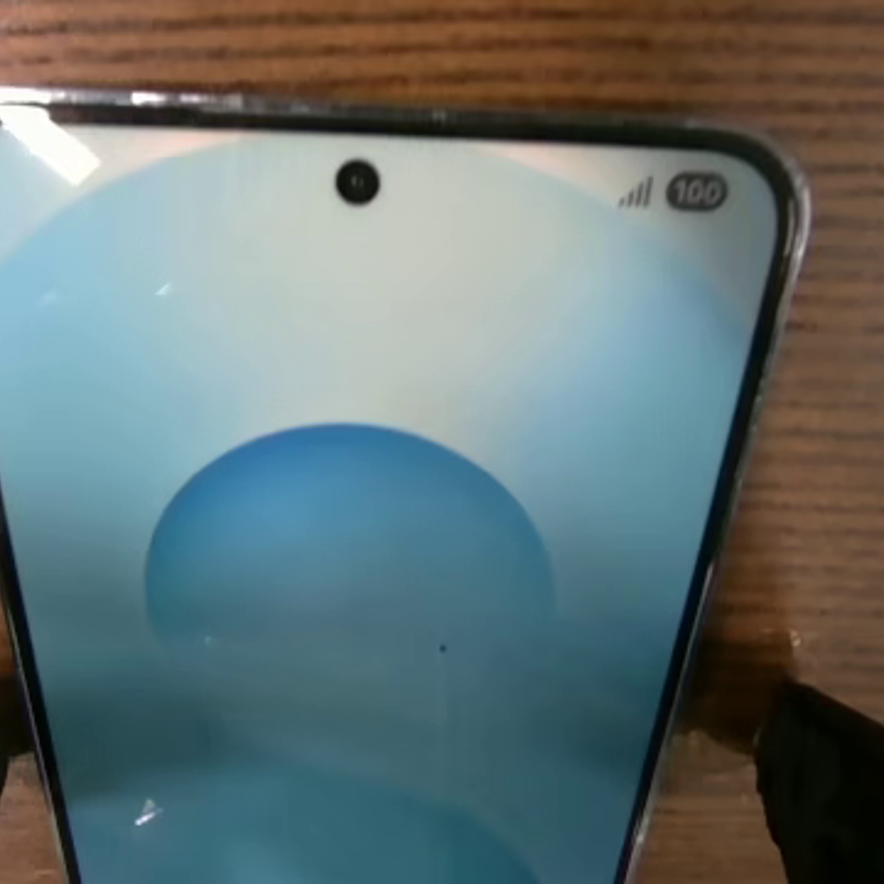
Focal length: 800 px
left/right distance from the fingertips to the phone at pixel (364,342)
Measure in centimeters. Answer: left: 0.1 centimeters
